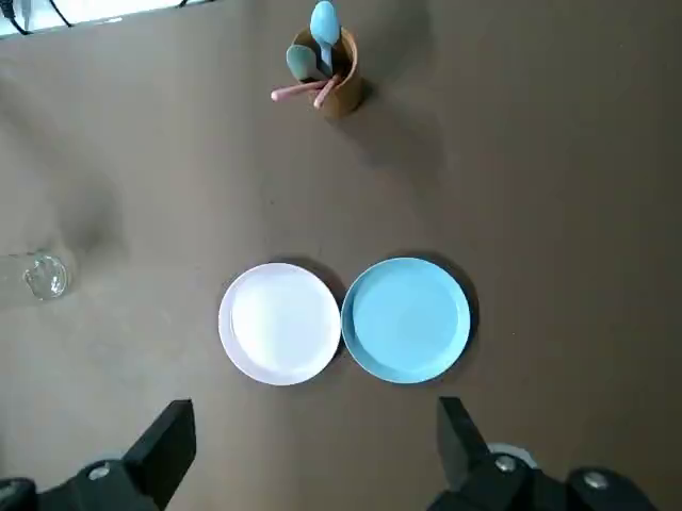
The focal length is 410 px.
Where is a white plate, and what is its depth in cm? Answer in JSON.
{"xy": [280, 323], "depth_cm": 62.2}
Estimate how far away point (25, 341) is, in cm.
67.4
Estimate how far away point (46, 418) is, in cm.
68.3
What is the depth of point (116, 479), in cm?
9.6
